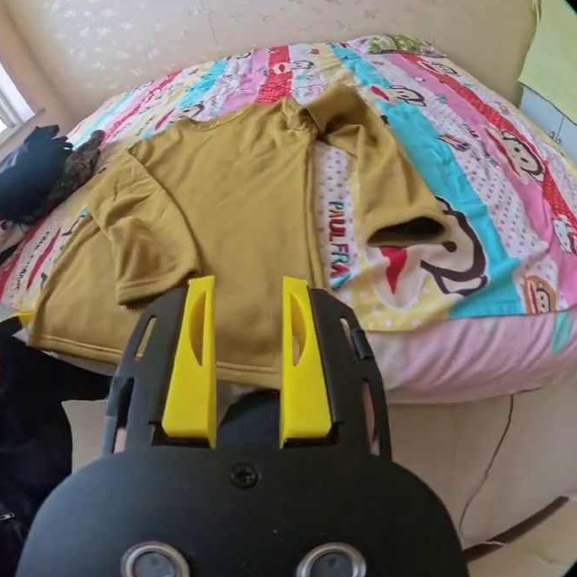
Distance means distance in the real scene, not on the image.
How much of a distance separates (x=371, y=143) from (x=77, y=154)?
844 mm

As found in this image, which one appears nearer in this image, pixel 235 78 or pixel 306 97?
pixel 306 97

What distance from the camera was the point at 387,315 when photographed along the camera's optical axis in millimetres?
264

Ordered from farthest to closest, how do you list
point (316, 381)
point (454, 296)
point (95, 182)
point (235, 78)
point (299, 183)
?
point (235, 78), point (95, 182), point (299, 183), point (454, 296), point (316, 381)

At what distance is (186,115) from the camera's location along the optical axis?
2.147 feet

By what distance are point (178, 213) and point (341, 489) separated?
1.342 feet

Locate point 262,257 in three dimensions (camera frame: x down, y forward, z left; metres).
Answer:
(-0.039, 0.304, 0.032)

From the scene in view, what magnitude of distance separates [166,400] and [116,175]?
60.9 centimetres

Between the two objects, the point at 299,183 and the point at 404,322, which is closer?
the point at 404,322

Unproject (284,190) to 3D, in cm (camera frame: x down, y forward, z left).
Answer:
(-15.4, 36.4, 0.3)

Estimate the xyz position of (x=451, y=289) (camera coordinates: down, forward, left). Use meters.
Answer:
(0.001, 0.266, -0.202)

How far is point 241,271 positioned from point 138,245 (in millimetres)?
154

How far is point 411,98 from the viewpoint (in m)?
0.560

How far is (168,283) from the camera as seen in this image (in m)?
0.279

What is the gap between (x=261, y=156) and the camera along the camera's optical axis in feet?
1.401

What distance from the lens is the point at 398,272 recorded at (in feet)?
0.932

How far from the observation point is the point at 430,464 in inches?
28.19

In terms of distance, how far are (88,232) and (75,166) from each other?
0.377 meters

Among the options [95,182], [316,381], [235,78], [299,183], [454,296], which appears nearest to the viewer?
[316,381]

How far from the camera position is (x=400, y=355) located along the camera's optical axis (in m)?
0.259

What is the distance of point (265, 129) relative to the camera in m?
0.481

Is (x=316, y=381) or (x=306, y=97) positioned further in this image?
(x=306, y=97)

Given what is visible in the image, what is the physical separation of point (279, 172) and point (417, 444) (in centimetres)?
101.9
